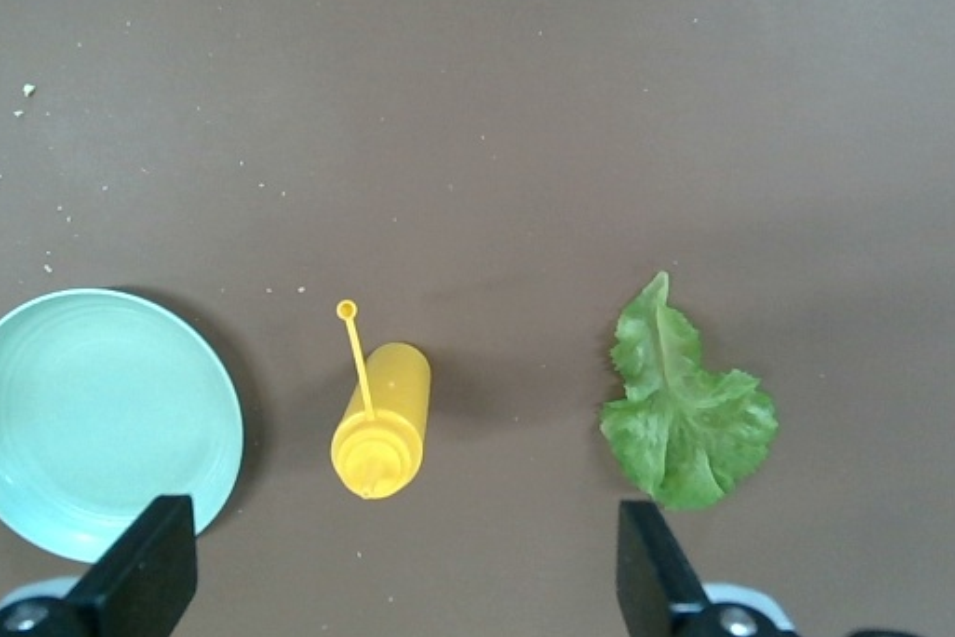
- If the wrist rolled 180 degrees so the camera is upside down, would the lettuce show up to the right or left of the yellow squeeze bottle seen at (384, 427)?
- Left.
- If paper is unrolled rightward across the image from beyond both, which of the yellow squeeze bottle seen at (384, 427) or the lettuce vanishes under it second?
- The lettuce.
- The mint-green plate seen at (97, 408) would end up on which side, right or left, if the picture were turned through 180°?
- Right.
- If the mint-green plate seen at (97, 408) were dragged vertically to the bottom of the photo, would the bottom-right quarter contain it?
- No.
